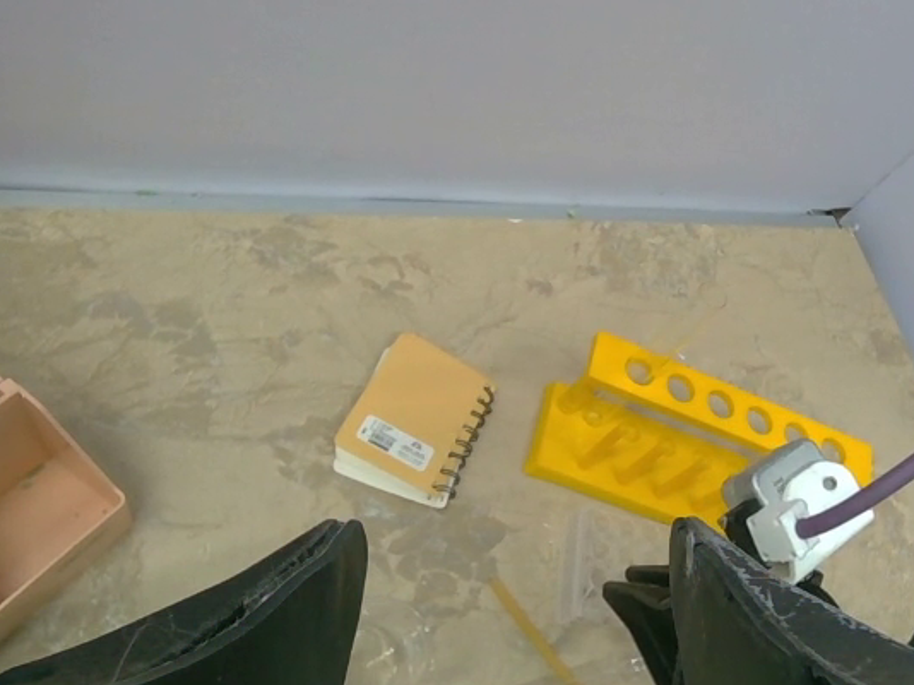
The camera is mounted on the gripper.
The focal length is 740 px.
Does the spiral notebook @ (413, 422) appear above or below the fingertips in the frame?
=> above
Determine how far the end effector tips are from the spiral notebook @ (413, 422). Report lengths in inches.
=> 14.5 inches
